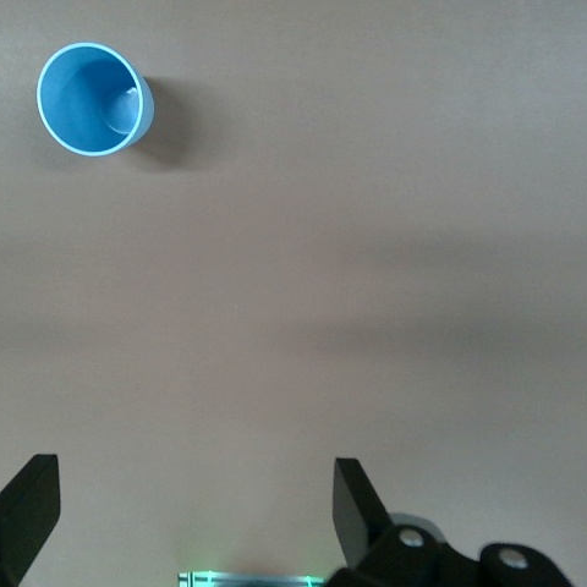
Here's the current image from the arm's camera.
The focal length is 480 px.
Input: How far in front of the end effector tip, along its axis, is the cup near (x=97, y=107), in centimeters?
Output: 29.4
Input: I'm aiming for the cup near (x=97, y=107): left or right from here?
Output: left
